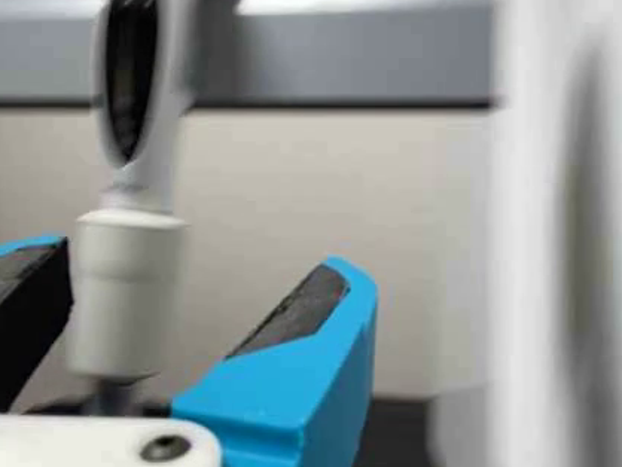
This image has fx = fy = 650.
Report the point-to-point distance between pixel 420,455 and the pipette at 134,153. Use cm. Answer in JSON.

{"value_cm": 49.5}

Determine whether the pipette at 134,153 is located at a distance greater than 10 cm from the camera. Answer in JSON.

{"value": true}

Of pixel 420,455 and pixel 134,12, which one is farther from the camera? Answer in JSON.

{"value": "pixel 420,455"}

